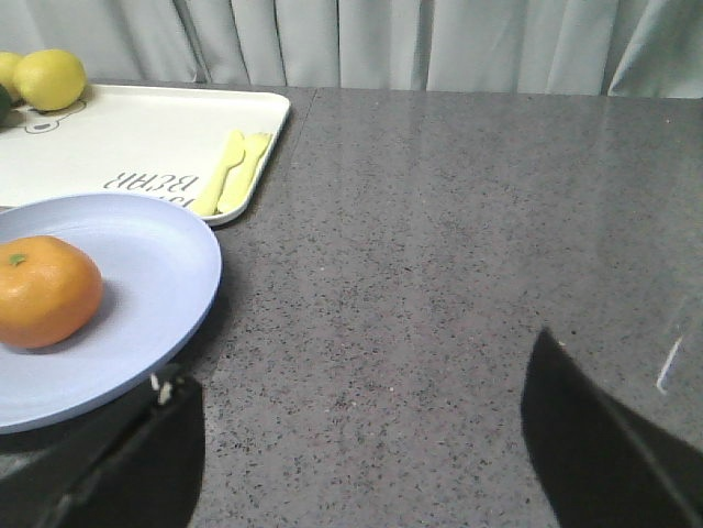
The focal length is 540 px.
(1) With respect to the TCP, which is closer, the plate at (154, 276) or the orange?
Solution: It's the orange.
